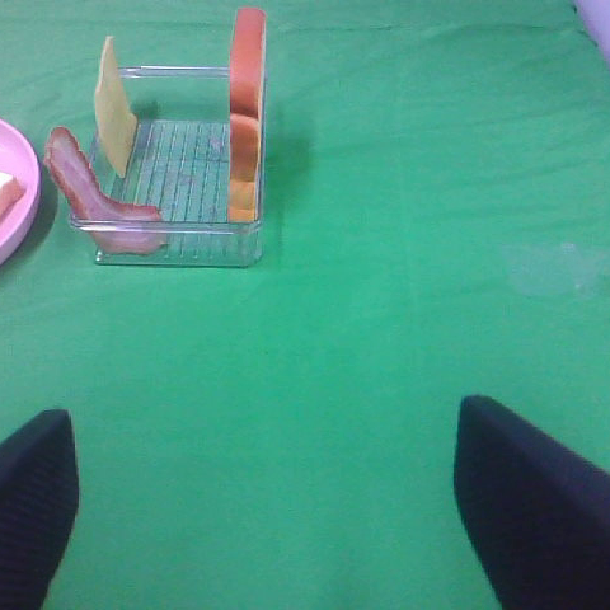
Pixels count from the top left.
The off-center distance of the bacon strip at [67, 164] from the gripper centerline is 122 millimetres to the left.
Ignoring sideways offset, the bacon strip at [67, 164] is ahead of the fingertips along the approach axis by 335 millimetres.
